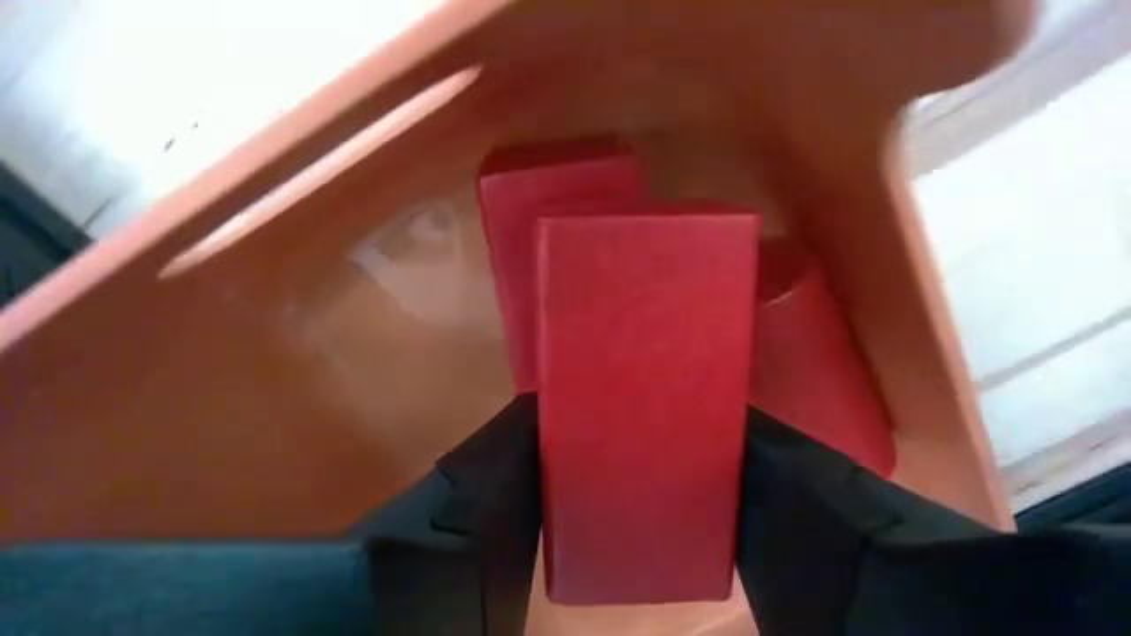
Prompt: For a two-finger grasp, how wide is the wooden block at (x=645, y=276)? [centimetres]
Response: 3.0

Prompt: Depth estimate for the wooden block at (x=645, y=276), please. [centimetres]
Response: 7.7

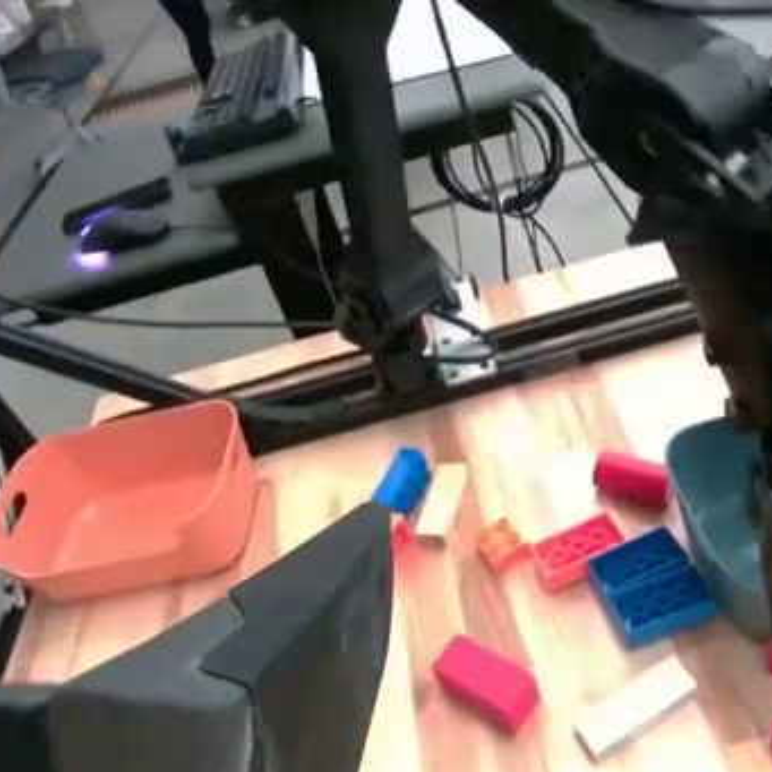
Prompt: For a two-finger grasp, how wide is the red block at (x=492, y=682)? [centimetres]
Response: 3.6

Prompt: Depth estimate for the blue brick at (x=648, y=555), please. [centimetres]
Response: 52.0

